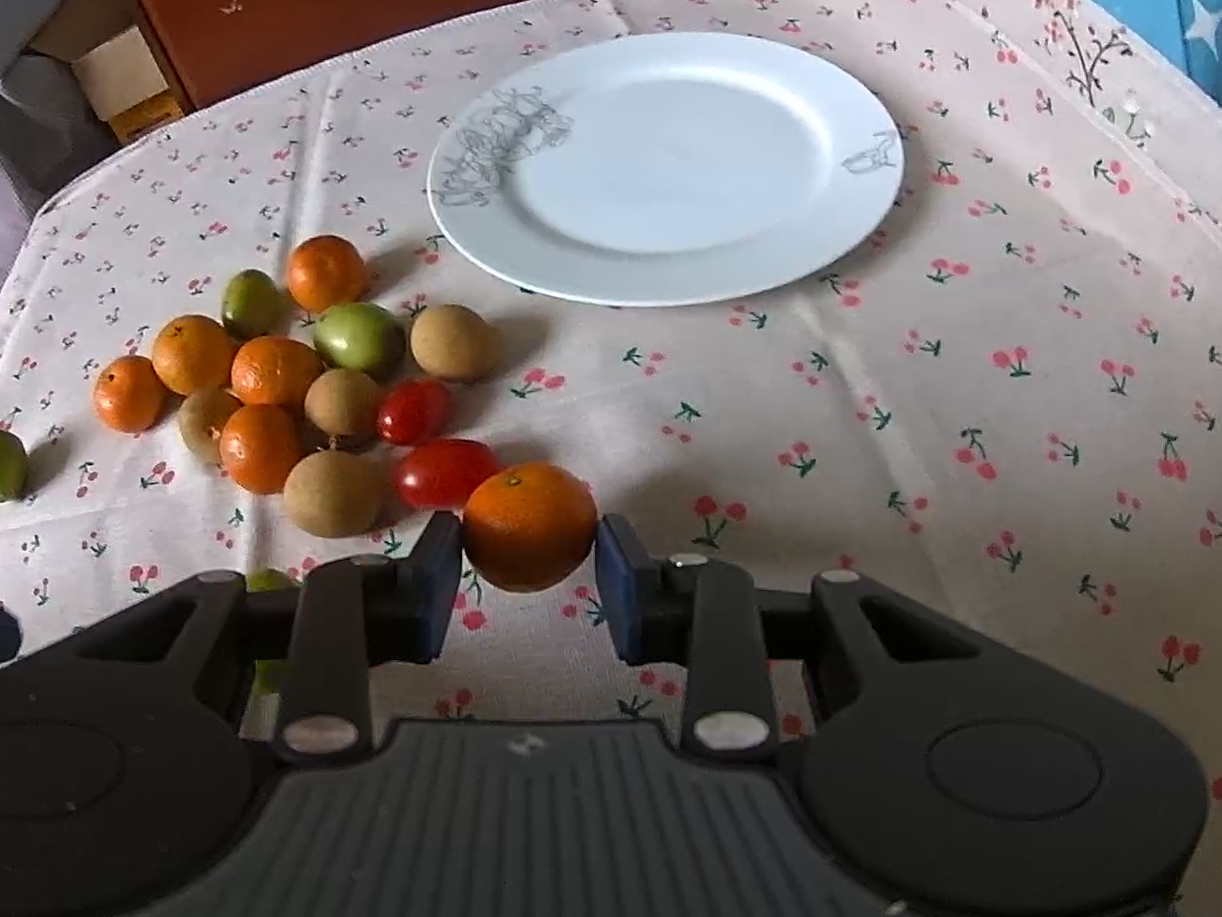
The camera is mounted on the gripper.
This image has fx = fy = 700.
Q: Is it untrue that the orange at 531,519 is not right of the green fruit at 0,464?
A) yes B) no
A: A
Q: Counting sideways only, which of the green fruit at 0,464 or the orange at 531,519 sits farther from the left side of the frame?
A) the green fruit B) the orange
A: B
